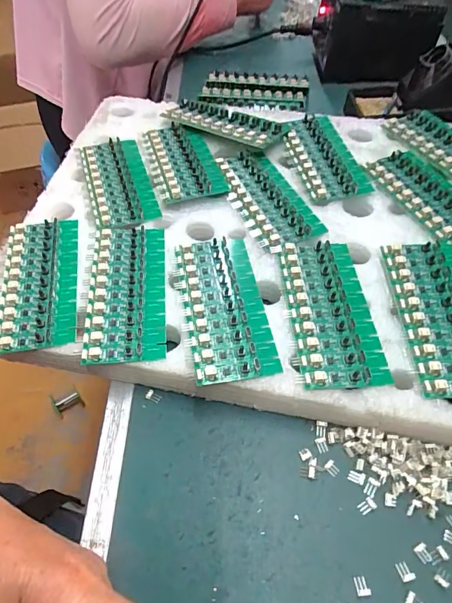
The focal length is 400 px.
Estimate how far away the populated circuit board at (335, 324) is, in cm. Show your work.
Edge pixels: (325, 240), (345, 389)
Physical size ≈ 11.7 cm
Apparent size = √((345 − 325)² + (389 − 240)²) = 150 px
Depth = focal length × physical size ÷ apparent size = 400 × 11.7 ÷ 150 = 31.2 cm
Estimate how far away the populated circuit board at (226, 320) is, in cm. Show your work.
Edge pixels: (203, 241), (241, 380)
Physical size ≈ 11.5 cm
Apparent size = √((241 − 203)² + (380 − 241)²) = 144 px
Depth = focal length × physical size ÷ apparent size = 400 × 11.5 ÷ 144 = 31.9 cm
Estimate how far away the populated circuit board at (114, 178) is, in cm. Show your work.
Edge pixels: (109, 139), (137, 225)
Physical size ≈ 9.3 cm
Apparent size = √((137 − 109)² + (225 − 139)²) = 90 px
Depth = focal length × physical size ÷ apparent size = 400 × 9.3 ÷ 90 = 41.3 cm
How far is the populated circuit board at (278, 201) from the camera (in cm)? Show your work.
Edge pixels: (229, 157), (299, 242)
Physical size ≈ 10.6 cm
Apparent size = √((299 − 229)² + (242 − 157)²) = 110 px
Depth = focal length × physical size ÷ apparent size = 400 × 10.6 ÷ 110 = 38.5 cm
